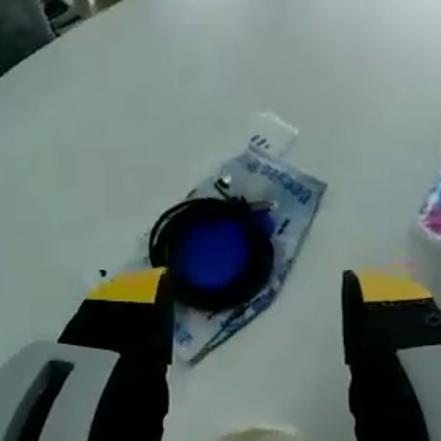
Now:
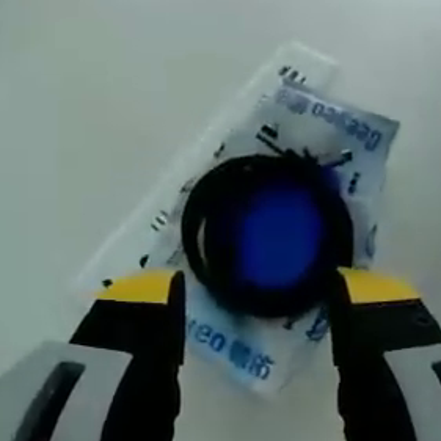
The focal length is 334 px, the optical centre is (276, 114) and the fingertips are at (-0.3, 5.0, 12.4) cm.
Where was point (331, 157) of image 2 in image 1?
[262, 205]
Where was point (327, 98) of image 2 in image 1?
[277, 161]
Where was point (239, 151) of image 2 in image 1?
[200, 194]
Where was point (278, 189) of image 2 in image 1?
[221, 221]
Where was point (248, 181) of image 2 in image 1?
[198, 216]
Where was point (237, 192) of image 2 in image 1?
[193, 219]
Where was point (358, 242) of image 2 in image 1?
[275, 269]
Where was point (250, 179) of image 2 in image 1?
[204, 212]
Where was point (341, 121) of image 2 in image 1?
[280, 180]
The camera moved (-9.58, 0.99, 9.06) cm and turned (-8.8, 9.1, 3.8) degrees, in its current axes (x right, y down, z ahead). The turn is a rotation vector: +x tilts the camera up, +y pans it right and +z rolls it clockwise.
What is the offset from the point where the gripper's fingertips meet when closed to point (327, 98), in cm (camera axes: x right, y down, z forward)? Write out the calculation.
Match in image 1: (277, 161)
Lens distortion: small
With the camera's turn undone = (277, 161) rotated by (8.8, -9.1, -3.8) degrees = (225, 111)
Disparity in x = 225 - 327 = -102 px
Pixels from centre = 225 - 276 = -51 px
Depth = (focal length × move right - pixels from centre × move ahead) / disparity = (334 × (-9.58) - (-51) × 9.06) / (-102) = (-3199.72 - (-462.06)) / (-102) = -2737.66 / (-102) = 26.8 cm
Right of the camera = (x - centre x) × depth / focal length = (327 - 276) × 26.8 / 334 = 4.1 cm
Down from the camera = (y - centre y) × depth / focal length = (98 - 114) × 26.8 / 334 = -1.3 cm
From the fingertips = (right, down, depth) - fingertips = (4.1, -1.3, 26.8) - (-0.3, 5.0, 12.4) = (4.4, -6.3, 14.4) cm
Between the fingers? no
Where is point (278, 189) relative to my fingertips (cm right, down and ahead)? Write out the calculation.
Match in image 1: (221, 221)
Lens distortion: small
With the camera's turn undone = (221, 221) rotated by (8.8, -9.1, -3.8) degrees = (173, 175)
Disparity in x = 173 - 278 = -105 px
Pixels from centre = 173 - 276 = -103 px
Depth = (focal length × move right - pixels from centre × move ahead) / disparity = (334 × (-9.58) - (-103) × 9.06) / (-105) = (-3199.72 - (-933.18)) / (-105) = -2266.54 / (-105) = 21.6 cm
Right of the camera = (x - centre x) × depth / focal length = (278 - 276) × 21.6 / 334 = 0.1 cm
Down from the camera = (y - centre y) × depth / focal length = (189 - 114) × 21.6 / 334 = 4.9 cm
From the fingertips = (right, down, depth) - fingertips = (0.1, 4.9, 21.6) - (-0.3, 5.0, 12.4) = (0.4, -0.1, 9.2) cm
Between the fingers? no
